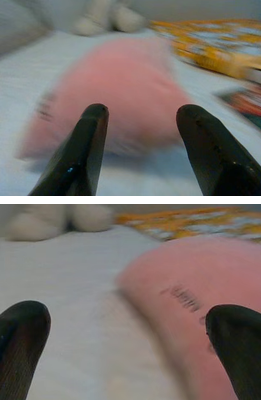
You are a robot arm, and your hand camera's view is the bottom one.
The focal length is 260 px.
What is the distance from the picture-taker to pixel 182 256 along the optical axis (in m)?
0.405

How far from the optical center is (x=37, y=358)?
9.3cm

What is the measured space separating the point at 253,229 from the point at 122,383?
1.000 metres

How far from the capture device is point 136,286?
47.3 centimetres

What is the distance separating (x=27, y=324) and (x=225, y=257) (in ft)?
1.183

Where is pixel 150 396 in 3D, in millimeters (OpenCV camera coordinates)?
(24, 116, 330)

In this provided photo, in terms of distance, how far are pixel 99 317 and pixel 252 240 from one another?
71.4 cm

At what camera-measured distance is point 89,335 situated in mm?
438

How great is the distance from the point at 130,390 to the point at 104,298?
26.2cm

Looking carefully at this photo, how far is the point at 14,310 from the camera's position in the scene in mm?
84

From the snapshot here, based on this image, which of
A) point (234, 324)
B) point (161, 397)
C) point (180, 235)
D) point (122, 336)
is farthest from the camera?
point (180, 235)

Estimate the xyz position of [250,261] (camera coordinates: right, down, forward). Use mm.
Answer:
(164, -55, 368)

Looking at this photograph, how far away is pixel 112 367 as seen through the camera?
1.217 feet

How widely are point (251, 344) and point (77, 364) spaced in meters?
0.324

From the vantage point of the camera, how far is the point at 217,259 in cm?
38.6

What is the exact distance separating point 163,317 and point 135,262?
189 mm

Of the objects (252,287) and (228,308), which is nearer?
(228,308)

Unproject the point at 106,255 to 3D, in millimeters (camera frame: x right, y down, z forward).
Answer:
(-80, -153, 850)

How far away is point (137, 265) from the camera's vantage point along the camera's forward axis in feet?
1.642

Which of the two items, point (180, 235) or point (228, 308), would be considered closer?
point (228, 308)

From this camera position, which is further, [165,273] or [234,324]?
[165,273]

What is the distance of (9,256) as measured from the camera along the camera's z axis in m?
0.855

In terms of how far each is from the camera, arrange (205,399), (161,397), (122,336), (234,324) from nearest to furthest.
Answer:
(234,324)
(205,399)
(161,397)
(122,336)
